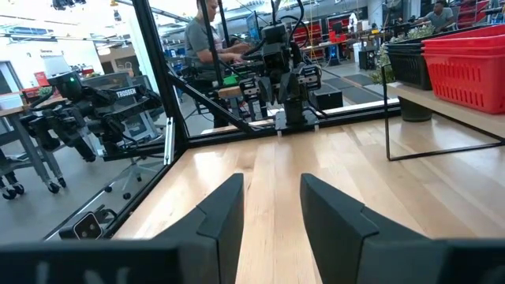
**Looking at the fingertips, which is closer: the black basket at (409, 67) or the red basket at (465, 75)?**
closer: the red basket

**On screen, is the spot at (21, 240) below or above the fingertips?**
below

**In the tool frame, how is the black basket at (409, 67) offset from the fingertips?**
233 mm to the right / 27 mm up / 313 mm forward

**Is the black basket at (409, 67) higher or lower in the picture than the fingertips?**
higher

